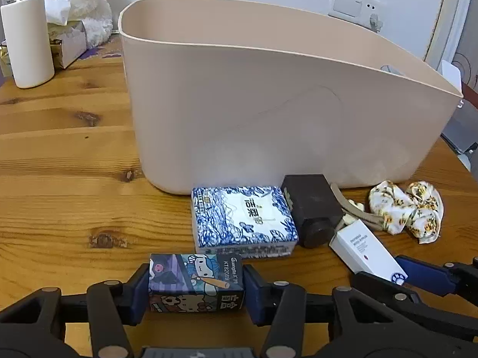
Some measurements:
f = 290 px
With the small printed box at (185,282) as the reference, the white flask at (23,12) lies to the left in the picture.
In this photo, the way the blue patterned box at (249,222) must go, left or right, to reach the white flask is left.
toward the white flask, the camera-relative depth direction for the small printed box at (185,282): farther
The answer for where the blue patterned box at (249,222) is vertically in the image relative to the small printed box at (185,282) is up.
